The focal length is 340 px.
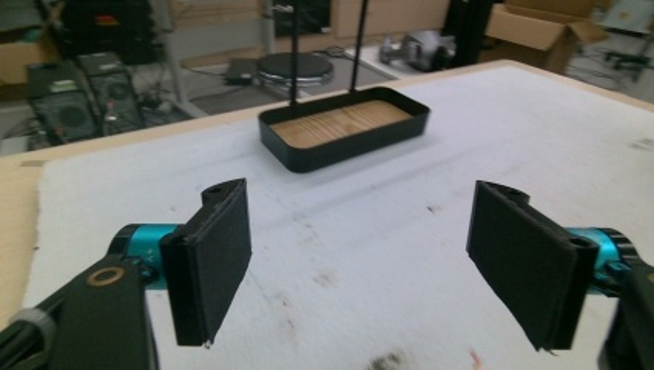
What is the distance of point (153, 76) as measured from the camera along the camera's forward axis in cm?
242.5

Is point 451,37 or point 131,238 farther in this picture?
point 451,37

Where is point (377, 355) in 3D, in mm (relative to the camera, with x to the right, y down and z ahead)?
(30, 102, 199)

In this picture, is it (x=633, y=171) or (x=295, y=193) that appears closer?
(x=295, y=193)

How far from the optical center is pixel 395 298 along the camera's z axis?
23.1 cm

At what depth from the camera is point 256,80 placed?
2235 mm

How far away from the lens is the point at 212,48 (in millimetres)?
1799

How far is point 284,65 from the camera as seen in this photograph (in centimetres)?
129.3

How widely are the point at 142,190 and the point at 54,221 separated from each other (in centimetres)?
6.9

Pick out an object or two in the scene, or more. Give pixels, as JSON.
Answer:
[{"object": "tray", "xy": [344, 131]}]

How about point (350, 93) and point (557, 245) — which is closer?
point (557, 245)

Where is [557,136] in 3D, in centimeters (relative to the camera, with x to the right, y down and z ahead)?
(30.4, -6.4, 43.8)

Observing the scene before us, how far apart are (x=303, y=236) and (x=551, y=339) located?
215 millimetres

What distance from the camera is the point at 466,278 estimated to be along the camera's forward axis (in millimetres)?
248

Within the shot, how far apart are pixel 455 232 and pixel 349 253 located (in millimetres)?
97

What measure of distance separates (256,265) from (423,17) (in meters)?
3.56

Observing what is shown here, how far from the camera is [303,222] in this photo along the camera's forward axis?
28.6 centimetres

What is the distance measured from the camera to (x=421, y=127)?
0.41 meters
